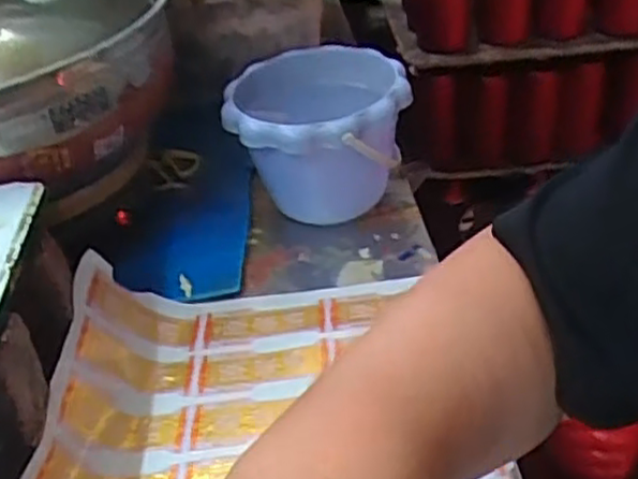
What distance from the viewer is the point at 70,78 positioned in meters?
0.532

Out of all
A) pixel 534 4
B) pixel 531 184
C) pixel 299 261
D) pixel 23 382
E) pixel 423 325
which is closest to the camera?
pixel 423 325

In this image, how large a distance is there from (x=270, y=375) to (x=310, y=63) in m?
0.306

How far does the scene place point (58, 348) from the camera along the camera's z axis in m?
0.475

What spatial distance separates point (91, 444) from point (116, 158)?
8.42 inches

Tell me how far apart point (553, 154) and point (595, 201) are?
1149 mm

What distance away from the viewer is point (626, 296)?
11.97 inches

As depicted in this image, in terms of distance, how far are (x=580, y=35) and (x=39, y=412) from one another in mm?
1077

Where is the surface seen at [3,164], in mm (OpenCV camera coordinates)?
(-208, -49, 505)

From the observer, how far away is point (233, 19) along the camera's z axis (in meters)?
0.822

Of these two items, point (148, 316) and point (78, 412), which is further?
point (148, 316)

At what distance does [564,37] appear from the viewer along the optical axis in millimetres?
1245

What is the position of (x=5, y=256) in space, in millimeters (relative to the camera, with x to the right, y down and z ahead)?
(-182, 10, 444)

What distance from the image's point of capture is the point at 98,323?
525 millimetres

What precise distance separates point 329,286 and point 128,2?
0.300m

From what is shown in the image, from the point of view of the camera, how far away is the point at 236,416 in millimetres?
502

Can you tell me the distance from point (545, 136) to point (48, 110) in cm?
104.7

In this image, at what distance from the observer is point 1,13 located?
2.139 ft

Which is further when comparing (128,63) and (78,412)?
(128,63)

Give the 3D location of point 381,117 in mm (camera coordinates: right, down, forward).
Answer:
(50, -99, 611)

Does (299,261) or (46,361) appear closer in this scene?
(46,361)

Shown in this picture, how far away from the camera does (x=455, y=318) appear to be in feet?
1.006

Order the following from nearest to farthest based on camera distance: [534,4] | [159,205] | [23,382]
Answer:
[23,382] < [159,205] < [534,4]
